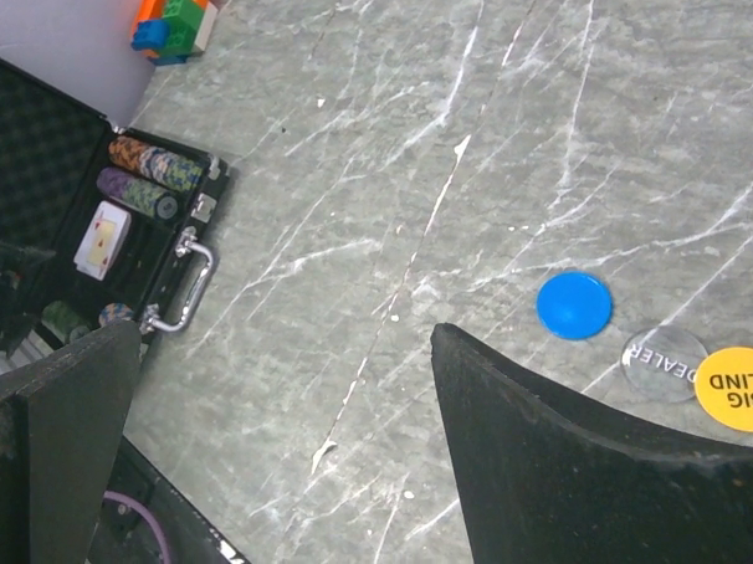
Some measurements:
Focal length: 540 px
Looking at this photo, what's the depth of the blue disc at pixel (x=573, y=306)? In m, please. Reply in plain English.
Around 0.39 meters.

Give me the side offset to the blue disc at pixel (x=573, y=306), measured from the fingertips. In m, please. Reply in plain English.
0.20 meters to the right, more or less.

